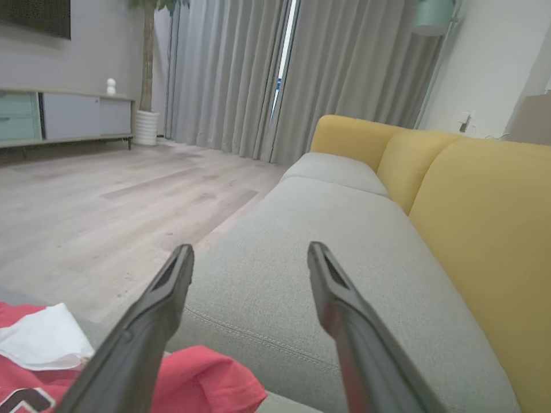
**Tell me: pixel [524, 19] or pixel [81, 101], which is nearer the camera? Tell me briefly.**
Pixel [524, 19] sits closer.

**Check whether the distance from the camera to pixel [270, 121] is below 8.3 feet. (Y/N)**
N.

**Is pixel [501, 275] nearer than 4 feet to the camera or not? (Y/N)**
Y.

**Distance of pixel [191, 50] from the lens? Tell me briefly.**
Around 11.1 feet.

